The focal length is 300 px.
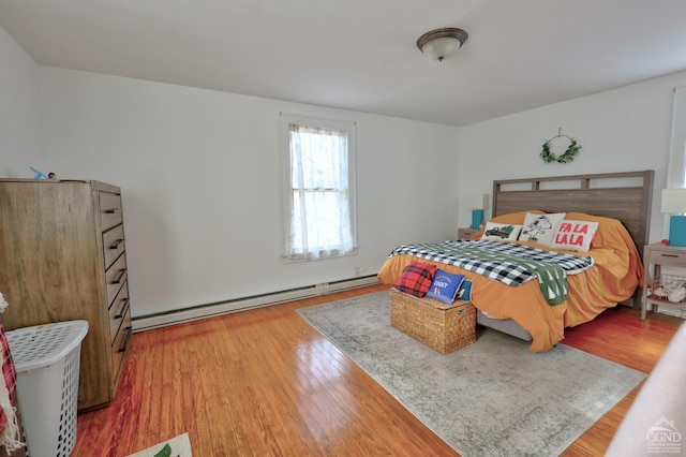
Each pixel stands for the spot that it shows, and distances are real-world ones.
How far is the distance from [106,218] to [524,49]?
11.0 feet

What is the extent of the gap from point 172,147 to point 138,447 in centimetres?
253

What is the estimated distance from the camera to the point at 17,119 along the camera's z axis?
2.18m

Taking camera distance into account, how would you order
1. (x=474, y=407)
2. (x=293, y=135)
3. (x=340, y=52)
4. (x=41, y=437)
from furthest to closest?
(x=293, y=135) > (x=340, y=52) > (x=474, y=407) > (x=41, y=437)

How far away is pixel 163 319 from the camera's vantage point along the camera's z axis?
3.03m

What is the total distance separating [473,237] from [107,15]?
14.3 ft

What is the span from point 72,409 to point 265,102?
3.08 meters

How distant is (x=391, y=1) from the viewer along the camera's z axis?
5.94ft

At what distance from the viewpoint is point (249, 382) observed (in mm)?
2111

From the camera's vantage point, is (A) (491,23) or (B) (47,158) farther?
(B) (47,158)

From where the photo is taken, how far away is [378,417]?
1751 mm

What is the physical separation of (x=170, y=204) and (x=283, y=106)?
165 cm

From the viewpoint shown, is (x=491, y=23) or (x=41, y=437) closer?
(x=41, y=437)

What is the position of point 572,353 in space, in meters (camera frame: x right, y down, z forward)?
(1.80, 0.98, 2.38)

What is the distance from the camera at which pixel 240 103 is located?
11.0ft

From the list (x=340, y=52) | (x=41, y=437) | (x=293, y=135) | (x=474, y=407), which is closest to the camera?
(x=41, y=437)

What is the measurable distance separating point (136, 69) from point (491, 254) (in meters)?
3.59

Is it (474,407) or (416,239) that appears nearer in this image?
(474,407)

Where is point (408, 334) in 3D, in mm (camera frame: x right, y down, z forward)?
(586, 939, 2709)

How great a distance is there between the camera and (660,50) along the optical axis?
8.07ft

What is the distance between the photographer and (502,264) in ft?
8.07

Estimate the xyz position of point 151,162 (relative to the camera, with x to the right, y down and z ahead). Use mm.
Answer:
(-1870, -644, 2979)

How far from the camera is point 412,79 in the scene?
3.01 metres
